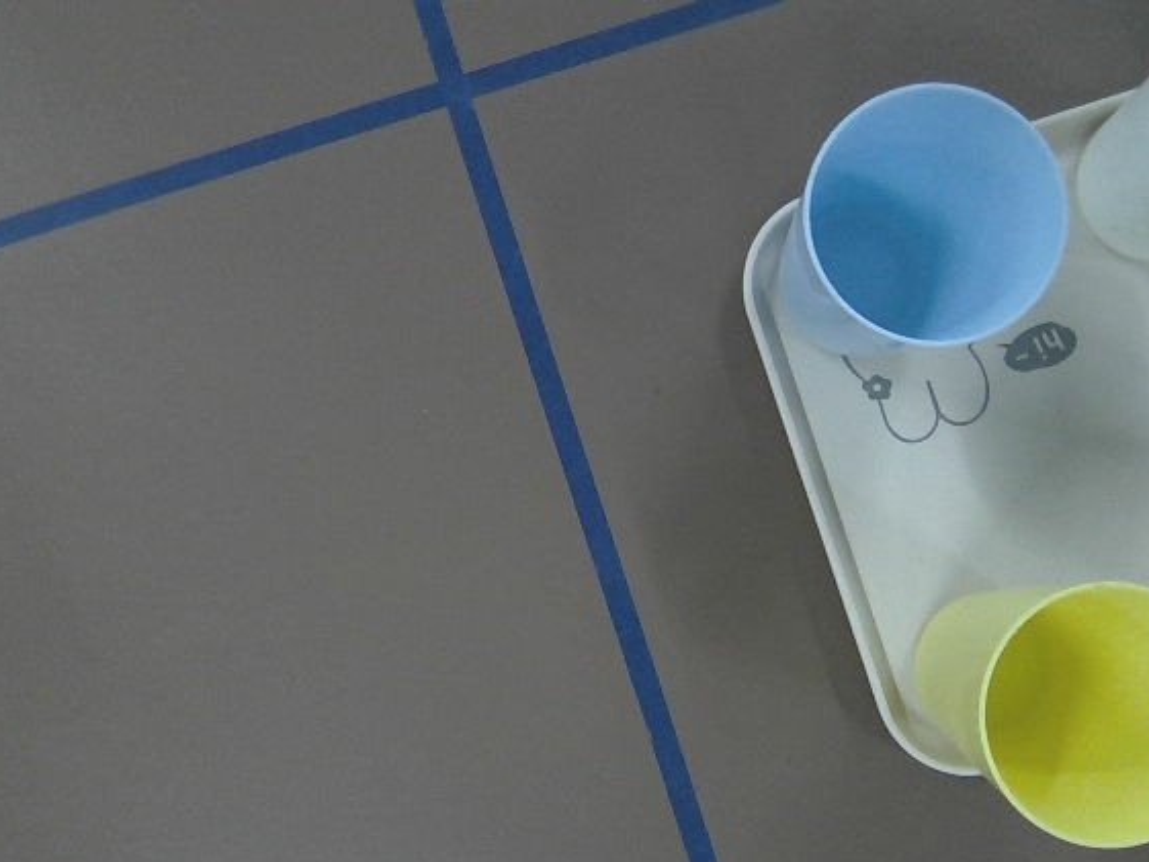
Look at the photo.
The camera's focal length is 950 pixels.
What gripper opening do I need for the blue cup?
Something like 3.1 inches.
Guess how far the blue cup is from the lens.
About 13.3 inches.
